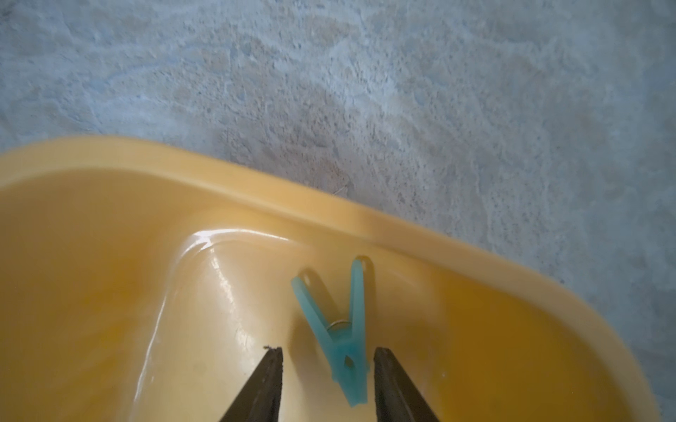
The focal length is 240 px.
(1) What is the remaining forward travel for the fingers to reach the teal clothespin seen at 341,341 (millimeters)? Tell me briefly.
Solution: It's 8 mm.
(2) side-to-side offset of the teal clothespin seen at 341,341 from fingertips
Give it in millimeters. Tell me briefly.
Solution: 5 mm to the right, approximately.
